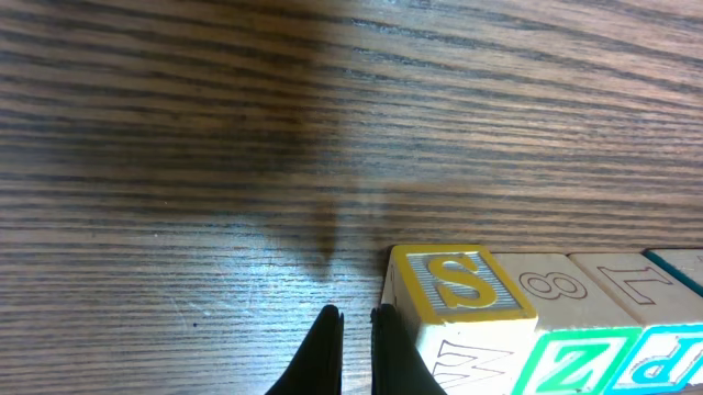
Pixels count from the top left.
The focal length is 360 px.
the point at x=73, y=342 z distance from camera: 102 mm.
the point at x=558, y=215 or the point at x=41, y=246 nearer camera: The point at x=41, y=246.
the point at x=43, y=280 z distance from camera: 91 mm.
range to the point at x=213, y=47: 72 mm.
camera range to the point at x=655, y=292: 101 mm.
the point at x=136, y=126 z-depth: 77 mm.
